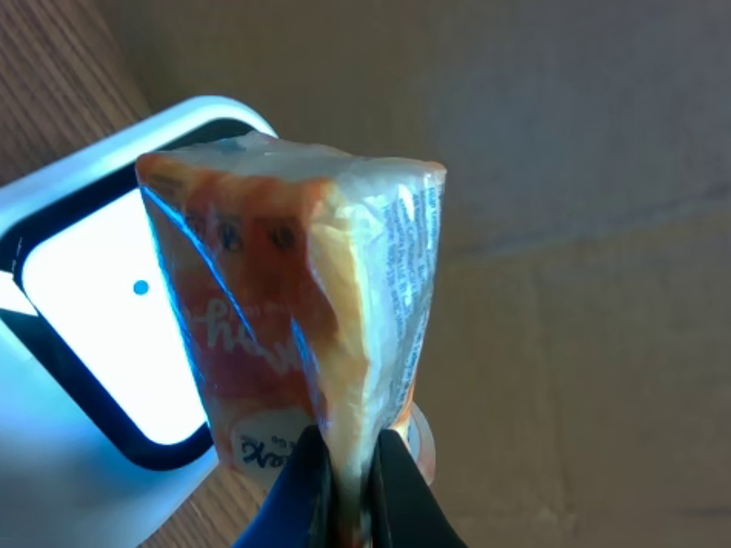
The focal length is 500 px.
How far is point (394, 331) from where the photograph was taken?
3.28 inches

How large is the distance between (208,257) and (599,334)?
0.575 feet

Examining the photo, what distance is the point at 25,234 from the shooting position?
0.107 metres

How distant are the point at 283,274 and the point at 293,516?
3.4 centimetres

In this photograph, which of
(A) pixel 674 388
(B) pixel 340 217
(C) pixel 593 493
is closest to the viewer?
(B) pixel 340 217

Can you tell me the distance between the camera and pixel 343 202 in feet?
0.231

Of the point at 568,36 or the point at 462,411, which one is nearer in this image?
the point at 568,36

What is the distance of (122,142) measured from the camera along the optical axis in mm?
123

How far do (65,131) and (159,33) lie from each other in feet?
0.238

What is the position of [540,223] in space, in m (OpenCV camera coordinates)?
(0.070, -0.020, 0.199)

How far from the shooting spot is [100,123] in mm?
203

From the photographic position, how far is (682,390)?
0.200m

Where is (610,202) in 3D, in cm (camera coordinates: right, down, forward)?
(9.1, -2.7, 18.5)

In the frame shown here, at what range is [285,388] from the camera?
92mm

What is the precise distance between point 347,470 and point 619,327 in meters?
0.162

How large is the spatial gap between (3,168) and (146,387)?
0.345 ft

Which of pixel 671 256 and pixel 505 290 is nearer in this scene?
pixel 671 256

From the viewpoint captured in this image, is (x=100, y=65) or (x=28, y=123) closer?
(x=28, y=123)

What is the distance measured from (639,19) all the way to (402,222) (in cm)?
13.8

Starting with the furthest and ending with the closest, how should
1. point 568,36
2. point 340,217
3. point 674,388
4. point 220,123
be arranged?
point 674,388 → point 568,36 → point 220,123 → point 340,217

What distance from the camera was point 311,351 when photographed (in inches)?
3.09

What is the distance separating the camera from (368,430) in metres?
0.080

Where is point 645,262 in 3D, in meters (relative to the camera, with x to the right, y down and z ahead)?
(0.106, -0.004, 0.188)
